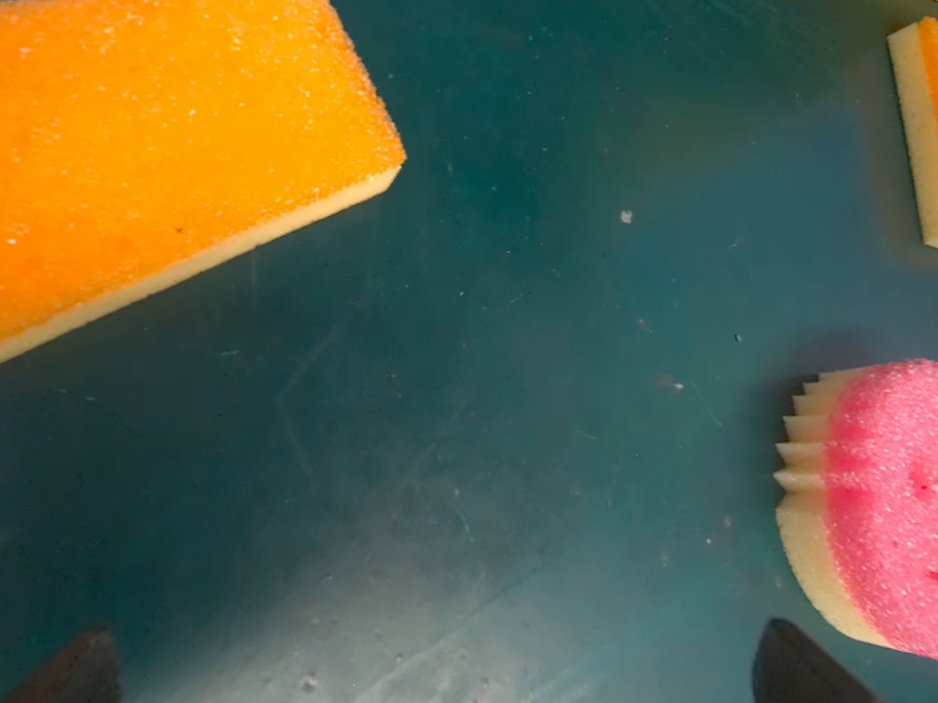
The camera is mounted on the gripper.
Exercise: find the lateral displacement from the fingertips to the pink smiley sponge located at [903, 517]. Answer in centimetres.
right 16.2 centimetres
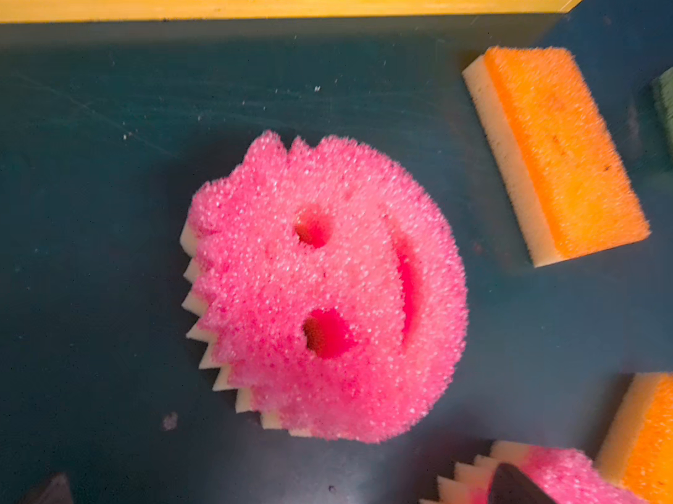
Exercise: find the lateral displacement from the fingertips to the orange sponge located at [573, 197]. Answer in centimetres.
right 15.6 centimetres
